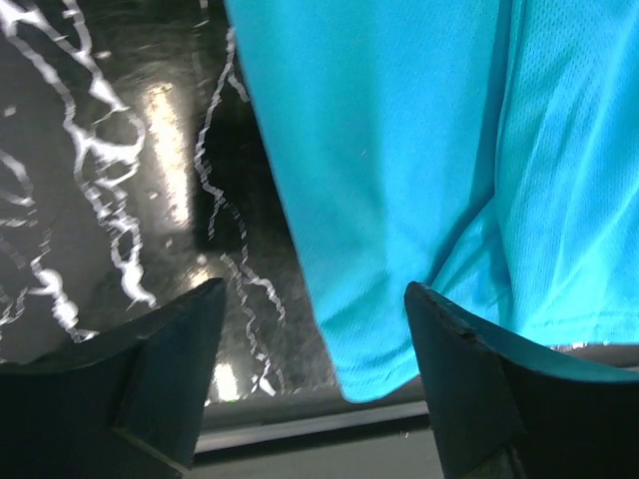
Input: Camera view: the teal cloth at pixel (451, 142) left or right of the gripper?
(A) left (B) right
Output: B
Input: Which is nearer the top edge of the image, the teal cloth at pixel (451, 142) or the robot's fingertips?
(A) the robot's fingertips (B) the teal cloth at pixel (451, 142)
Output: B
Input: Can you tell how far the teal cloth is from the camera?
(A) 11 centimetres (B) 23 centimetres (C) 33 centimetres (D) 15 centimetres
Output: D
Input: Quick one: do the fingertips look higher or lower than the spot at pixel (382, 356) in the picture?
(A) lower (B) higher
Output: B
